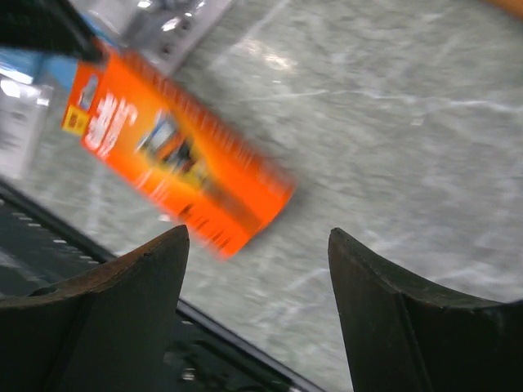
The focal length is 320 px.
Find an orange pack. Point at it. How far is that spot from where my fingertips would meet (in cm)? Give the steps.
Where the fingertips would meet: pixel (256, 234), depth ≈ 14.9 cm
Orange pack: pixel (149, 131), depth ≈ 26.7 cm
Ahead = object depth - fingertip depth = 26.7 - 14.9 = 11.8 cm
Right of the fingertips ≈ -9.3 cm
Down from the fingertips ≈ -7.1 cm
Straight-line distance = sqrt(ahead^2 + right^2 + down^2) = sqrt(11.8^2 + (-9.3)^2 + (-7.1)^2) = 16.6 cm
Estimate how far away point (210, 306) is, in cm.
35.4
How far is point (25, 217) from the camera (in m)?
0.39
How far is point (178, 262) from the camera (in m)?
0.13
